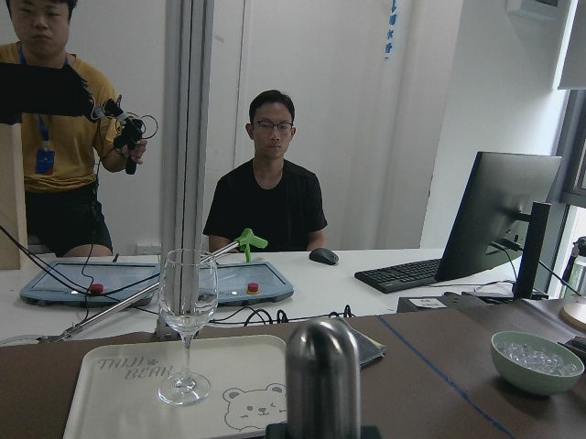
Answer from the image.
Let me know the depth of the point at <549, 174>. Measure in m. 1.235 meters.
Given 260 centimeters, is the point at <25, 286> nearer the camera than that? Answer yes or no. Yes.
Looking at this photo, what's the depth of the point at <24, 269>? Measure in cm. 118.9 centimeters.
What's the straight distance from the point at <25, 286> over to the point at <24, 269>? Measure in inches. 5.1 inches.
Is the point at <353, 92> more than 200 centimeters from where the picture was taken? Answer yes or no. Yes.
